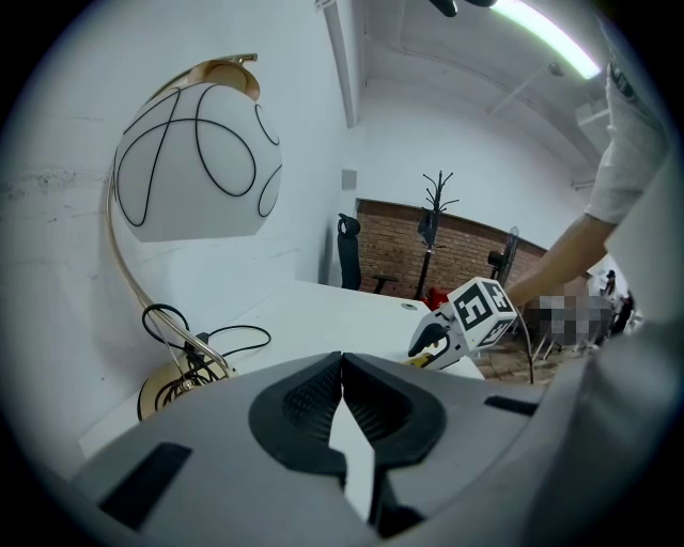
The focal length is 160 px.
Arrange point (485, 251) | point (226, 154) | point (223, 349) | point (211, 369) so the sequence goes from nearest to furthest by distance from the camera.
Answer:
point (226, 154), point (211, 369), point (223, 349), point (485, 251)

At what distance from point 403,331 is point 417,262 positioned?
172.2 centimetres

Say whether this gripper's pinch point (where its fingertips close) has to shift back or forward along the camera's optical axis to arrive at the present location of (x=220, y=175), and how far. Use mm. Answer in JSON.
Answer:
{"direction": "back", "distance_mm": 44}

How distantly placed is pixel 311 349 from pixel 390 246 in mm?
1827

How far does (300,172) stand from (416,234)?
167.0 centimetres

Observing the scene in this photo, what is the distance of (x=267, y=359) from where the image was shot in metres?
0.273

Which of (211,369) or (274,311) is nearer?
(211,369)

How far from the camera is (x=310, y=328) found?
1.321 feet

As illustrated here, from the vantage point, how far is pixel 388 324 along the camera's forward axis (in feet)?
1.576

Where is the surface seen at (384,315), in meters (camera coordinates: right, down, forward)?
(0.145, 0.143, 0.536)

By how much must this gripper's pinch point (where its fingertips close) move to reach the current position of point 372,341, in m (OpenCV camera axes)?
(0.068, 0.116, 0.276)

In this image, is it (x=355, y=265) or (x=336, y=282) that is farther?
(x=336, y=282)

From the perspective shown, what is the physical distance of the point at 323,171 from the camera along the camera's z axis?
91.0cm

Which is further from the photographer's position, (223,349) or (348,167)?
(348,167)

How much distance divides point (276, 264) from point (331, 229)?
3.295ft

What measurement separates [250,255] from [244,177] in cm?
38.4

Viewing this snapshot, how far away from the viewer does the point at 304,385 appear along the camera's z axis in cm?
7.1

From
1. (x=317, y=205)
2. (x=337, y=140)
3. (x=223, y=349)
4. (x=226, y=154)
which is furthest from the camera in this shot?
(x=337, y=140)

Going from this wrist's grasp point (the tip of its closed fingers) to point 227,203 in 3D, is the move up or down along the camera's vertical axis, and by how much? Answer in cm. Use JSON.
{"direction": "up", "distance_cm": 9.4}

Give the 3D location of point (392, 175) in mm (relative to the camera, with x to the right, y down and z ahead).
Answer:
(566, -1105, 1598)

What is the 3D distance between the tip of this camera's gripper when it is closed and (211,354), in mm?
154

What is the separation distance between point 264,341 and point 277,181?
324mm

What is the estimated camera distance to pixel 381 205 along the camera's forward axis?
1.844 m

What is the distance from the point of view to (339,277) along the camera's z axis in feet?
6.206

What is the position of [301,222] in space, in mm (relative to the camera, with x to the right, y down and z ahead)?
(-192, -247, 739)

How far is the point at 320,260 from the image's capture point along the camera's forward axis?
122.4cm

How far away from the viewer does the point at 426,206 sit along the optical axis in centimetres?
163.6
